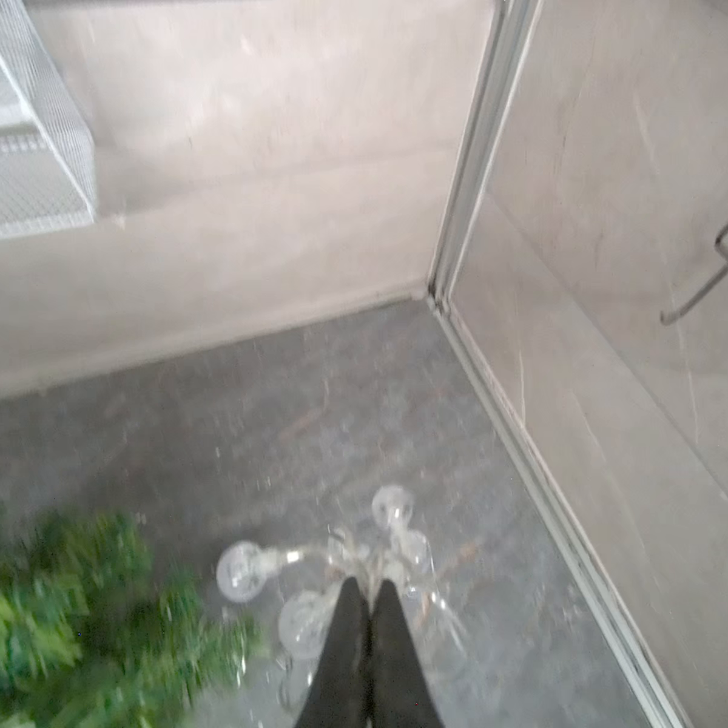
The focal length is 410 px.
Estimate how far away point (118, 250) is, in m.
0.469
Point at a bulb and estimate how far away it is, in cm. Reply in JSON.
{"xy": [241, 577], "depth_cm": 46.0}
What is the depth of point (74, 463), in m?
0.511
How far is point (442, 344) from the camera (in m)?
0.665
